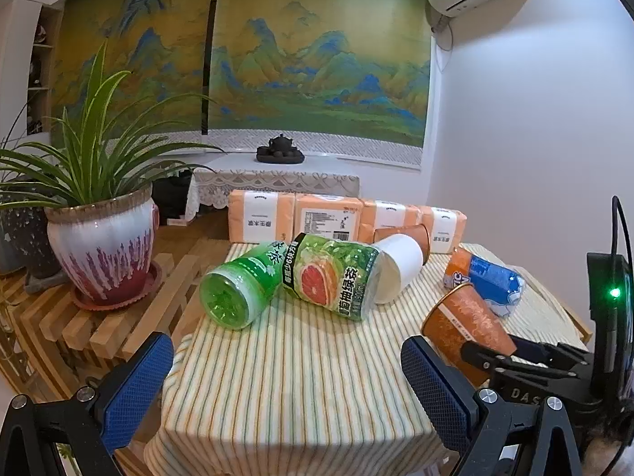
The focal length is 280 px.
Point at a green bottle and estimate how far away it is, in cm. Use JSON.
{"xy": [241, 288], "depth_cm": 25.6}
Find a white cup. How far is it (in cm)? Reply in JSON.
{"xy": [399, 261], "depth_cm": 31.3}
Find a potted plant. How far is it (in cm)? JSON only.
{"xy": [102, 243], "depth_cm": 25.9}
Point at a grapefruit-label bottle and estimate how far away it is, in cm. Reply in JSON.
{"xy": [332, 277], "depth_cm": 28.0}
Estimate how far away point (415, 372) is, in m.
0.09
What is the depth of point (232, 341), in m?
0.27
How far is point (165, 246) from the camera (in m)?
1.18
